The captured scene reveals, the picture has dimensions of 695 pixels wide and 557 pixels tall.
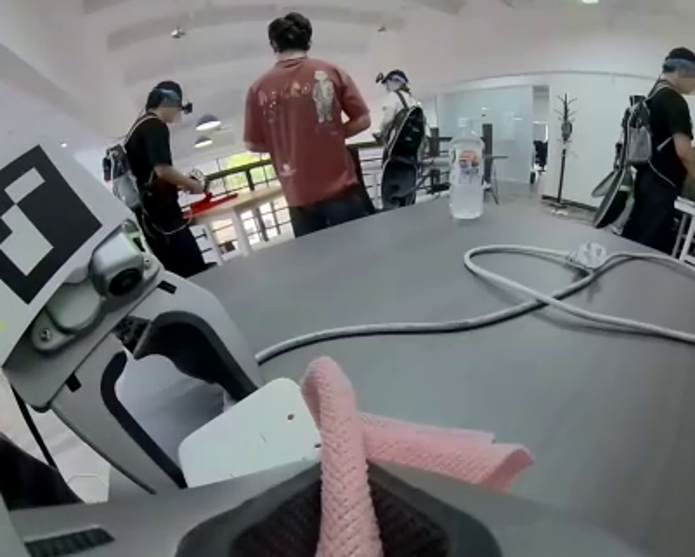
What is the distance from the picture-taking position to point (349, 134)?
46.03 inches

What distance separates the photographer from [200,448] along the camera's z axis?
11.5 centimetres

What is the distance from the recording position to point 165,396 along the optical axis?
19.2cm

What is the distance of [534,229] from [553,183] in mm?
5085

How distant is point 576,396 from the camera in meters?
0.133

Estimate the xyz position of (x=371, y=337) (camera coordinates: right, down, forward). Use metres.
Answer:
(0.022, 0.052, 0.229)

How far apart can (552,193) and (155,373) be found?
18.654ft

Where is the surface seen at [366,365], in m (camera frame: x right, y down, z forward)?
(0.015, 0.068, 0.198)

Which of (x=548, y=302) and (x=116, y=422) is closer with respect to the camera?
(x=116, y=422)

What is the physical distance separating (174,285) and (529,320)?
293 mm

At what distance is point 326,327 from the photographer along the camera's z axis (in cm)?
25.3

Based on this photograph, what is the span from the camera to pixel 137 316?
0.124m

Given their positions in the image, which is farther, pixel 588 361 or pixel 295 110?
pixel 295 110

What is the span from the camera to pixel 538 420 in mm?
126

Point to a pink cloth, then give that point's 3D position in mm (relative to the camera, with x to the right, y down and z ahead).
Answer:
(347, 495), at (0, 68, 65)

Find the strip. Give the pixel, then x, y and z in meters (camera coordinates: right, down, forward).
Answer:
(248,434), at (-0.055, 0.084, 0.121)

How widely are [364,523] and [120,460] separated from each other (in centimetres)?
12.4

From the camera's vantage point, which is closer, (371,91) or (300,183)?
(300,183)

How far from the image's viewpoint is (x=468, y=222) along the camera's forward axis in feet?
1.681
